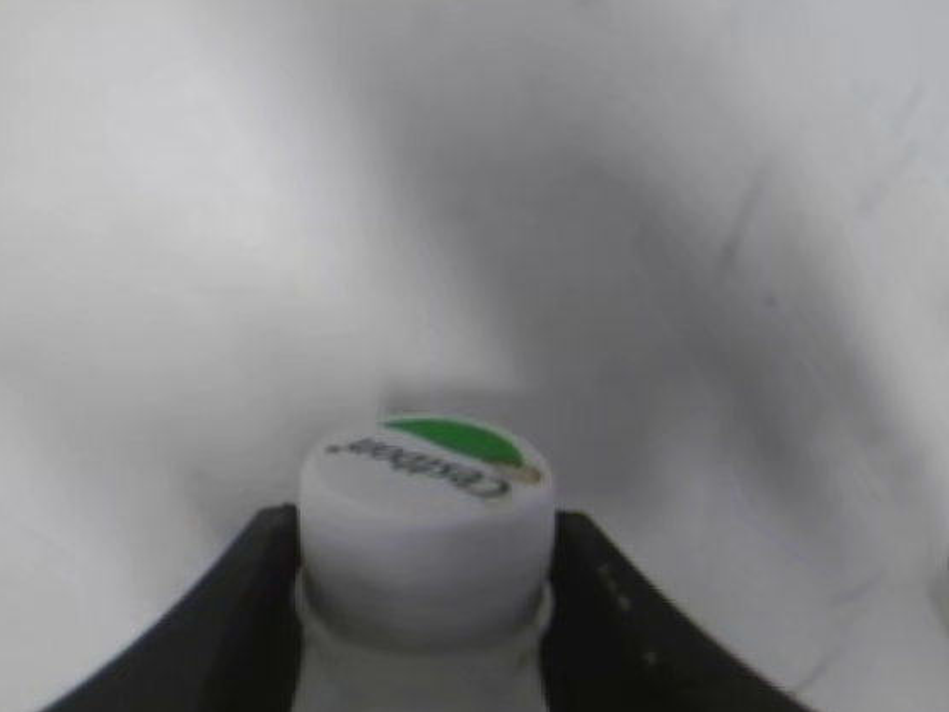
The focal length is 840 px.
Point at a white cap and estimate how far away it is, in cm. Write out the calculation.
Pixel: (427, 511)
Opposite edges: (301, 531), (553, 531)
Size in pixels = 553 - 301 = 252 px
Real size ~ 3.0 cm
Distance from the camera = focal length * real size / size in pixels = 840 * 3.0 / 252 = 10.0 cm
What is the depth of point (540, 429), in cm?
13.8
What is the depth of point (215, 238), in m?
0.128
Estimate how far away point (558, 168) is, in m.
0.127
